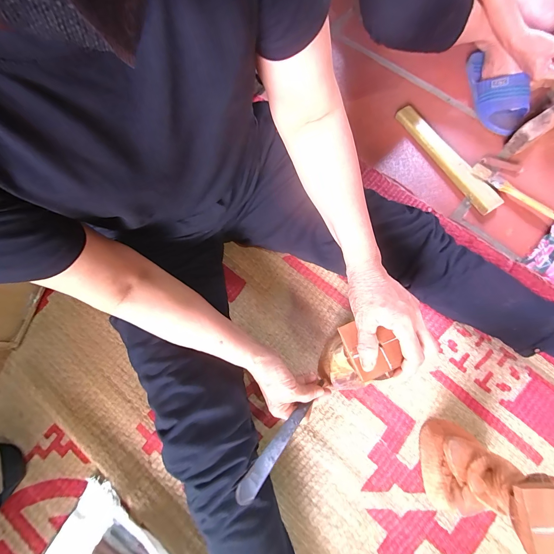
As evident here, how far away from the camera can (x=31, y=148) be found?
167 millimetres

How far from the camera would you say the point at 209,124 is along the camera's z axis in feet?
0.821

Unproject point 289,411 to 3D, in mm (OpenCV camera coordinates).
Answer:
(19, 195, 407)

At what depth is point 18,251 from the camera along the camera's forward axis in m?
0.209

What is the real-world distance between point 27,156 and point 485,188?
68.0 cm

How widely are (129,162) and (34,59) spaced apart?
0.243 ft

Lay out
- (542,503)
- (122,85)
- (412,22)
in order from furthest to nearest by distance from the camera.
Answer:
(412,22)
(542,503)
(122,85)

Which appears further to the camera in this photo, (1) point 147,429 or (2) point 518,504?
(1) point 147,429

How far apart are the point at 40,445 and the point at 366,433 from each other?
529 millimetres

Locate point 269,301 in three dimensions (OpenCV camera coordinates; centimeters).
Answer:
(-1.3, 4.6, 52.2)

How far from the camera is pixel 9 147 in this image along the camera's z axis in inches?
6.43

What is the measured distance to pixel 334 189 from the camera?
343 mm

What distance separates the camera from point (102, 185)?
0.690ft

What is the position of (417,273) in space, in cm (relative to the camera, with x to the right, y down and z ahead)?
(21.5, -0.6, 43.2)

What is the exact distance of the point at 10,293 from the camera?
47.9 cm

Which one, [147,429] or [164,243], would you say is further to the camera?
[147,429]

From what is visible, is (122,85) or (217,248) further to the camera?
(217,248)

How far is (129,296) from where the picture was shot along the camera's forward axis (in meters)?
0.331

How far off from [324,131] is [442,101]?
500 mm

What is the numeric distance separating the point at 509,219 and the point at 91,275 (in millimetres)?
698

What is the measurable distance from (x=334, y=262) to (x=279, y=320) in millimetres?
143

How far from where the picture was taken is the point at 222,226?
18.00 inches

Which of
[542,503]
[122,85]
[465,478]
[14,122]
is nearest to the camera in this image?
[14,122]
